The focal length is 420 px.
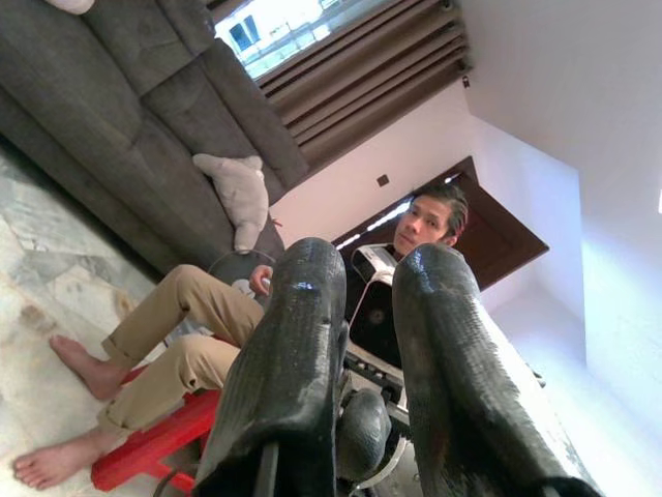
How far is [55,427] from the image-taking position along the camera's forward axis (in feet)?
3.28

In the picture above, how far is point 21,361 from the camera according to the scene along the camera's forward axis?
3.340ft

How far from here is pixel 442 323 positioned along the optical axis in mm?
69

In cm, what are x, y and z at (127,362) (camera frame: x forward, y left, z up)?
(113.9, 56.1, -30.9)

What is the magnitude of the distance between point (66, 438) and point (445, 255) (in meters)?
1.23

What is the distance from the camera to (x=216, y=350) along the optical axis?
1009 millimetres

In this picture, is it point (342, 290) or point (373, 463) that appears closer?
point (342, 290)

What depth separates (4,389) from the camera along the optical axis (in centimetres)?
94.8

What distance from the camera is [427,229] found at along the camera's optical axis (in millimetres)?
1067

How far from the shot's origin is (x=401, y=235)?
3.593ft

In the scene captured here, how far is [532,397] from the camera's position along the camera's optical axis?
0.06 meters

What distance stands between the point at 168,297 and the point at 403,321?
44.79 inches

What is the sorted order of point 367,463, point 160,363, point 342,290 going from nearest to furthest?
1. point 342,290
2. point 367,463
3. point 160,363

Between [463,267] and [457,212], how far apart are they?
1.02m

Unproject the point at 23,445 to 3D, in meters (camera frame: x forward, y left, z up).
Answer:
(0.917, 0.680, -0.430)

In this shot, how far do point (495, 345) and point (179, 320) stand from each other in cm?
119.3

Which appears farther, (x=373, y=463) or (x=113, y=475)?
(x=113, y=475)

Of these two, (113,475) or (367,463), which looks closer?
(367,463)

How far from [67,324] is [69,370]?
0.15 m

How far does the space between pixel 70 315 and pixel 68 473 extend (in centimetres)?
46.7

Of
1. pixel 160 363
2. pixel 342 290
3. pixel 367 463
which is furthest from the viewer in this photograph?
pixel 160 363

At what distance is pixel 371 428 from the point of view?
0.13 metres

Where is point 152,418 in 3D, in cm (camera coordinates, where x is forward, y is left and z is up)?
(98.2, 42.5, -39.8)
